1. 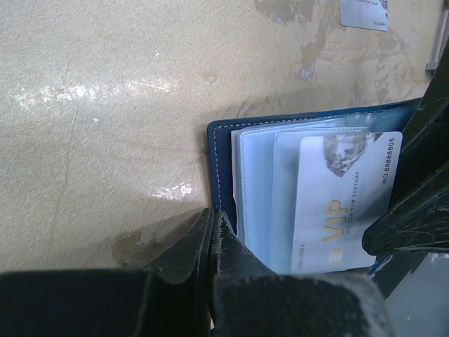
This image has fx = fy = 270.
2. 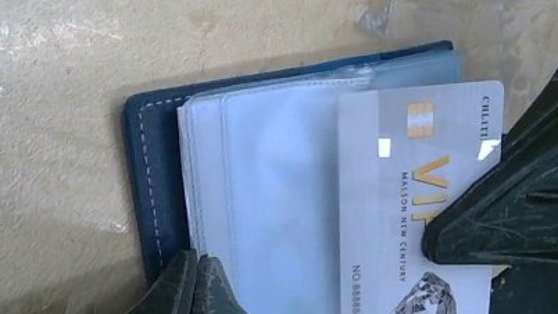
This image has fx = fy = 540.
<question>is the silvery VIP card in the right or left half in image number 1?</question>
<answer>right</answer>
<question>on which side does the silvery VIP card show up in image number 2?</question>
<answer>right</answer>
